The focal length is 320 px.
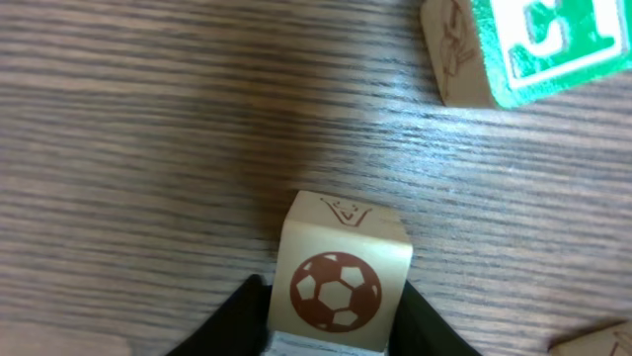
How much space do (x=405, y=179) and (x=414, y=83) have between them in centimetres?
2.9

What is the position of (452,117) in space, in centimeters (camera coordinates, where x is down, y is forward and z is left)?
(-1.8, 9.5, -4.0)

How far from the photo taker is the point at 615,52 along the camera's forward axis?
2.37 inches

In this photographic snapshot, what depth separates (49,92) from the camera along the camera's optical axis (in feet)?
0.33

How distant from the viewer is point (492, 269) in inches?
4.12

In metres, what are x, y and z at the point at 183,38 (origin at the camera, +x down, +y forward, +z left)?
(-0.041, 0.094, 0.039)

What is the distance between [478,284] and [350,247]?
0.06 metres

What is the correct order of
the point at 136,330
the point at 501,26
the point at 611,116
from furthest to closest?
1. the point at 136,330
2. the point at 611,116
3. the point at 501,26

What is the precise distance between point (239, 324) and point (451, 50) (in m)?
0.08

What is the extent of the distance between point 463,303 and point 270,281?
6.6 centimetres

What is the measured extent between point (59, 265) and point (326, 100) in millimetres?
111

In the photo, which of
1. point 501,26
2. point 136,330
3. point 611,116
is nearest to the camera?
point 501,26

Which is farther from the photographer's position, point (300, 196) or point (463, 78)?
point (300, 196)

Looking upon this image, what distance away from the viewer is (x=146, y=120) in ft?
0.33

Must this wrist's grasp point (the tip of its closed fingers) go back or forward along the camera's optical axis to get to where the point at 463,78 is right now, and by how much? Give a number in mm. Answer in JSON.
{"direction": "back", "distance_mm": 22}

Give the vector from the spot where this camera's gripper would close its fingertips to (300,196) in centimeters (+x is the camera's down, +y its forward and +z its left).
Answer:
(-2.9, 0.0, 0.4)

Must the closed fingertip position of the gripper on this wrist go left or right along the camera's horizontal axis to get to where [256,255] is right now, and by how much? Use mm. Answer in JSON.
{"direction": "left", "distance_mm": 19}

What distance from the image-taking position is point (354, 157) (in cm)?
9.9

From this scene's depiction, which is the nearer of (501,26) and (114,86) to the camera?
(501,26)

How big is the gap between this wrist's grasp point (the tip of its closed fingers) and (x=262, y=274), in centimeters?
2.3

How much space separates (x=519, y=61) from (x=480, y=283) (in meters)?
0.07

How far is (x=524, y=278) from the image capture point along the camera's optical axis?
4.12 inches

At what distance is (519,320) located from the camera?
10.8cm

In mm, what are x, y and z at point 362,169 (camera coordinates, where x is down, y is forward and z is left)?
(-3, 100, -14)

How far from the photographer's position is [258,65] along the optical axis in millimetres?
94

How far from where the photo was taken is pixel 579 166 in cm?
9.6

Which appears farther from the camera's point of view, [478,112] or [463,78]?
[478,112]
